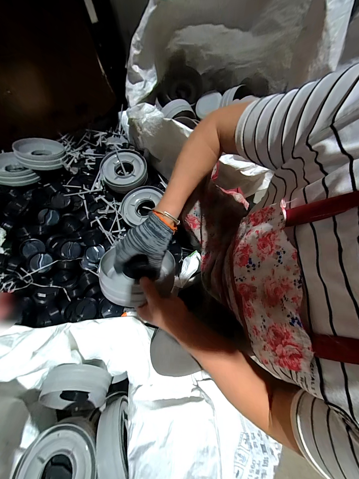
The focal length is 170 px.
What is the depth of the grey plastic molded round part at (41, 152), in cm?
65.8
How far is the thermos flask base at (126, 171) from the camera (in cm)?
61.8
